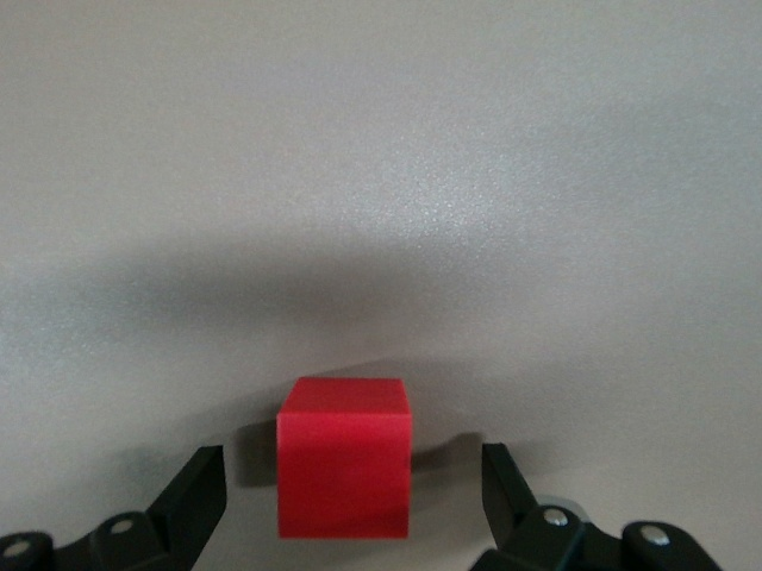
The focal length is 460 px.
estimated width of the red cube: 3.6 cm
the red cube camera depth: 12.5 cm
